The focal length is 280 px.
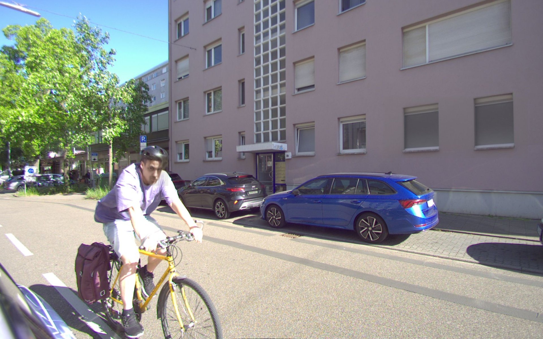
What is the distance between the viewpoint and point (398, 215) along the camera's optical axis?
18.5 feet

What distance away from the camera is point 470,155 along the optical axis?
8.43 meters

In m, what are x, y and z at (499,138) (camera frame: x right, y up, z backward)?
(6.75, 0.84, -8.19)

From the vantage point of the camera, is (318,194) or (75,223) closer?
(318,194)

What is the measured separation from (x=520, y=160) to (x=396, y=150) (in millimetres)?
3243

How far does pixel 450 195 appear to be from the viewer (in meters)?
8.73

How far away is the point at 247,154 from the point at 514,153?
10.5 m

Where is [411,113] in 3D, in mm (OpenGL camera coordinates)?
(4955, 1837, -9711)

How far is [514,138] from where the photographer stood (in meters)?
7.93

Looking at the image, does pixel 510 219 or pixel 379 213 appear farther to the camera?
pixel 510 219

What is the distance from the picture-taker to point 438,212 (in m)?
6.18

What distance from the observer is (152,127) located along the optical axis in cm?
2622

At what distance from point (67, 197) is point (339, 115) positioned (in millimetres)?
19260

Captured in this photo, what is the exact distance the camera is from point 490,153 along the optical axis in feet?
26.5

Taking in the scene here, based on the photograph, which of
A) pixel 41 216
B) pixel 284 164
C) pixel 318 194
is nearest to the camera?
pixel 318 194

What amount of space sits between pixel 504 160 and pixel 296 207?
605 centimetres

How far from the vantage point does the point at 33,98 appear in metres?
22.0

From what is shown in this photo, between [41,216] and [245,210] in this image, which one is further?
[41,216]

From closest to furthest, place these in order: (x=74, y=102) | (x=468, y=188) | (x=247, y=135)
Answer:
1. (x=468, y=188)
2. (x=247, y=135)
3. (x=74, y=102)

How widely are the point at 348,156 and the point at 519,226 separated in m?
5.43

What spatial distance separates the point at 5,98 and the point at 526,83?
39.6m

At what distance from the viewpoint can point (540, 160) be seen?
24.3 feet

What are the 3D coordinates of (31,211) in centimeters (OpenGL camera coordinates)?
(-1010, -179, -1207)
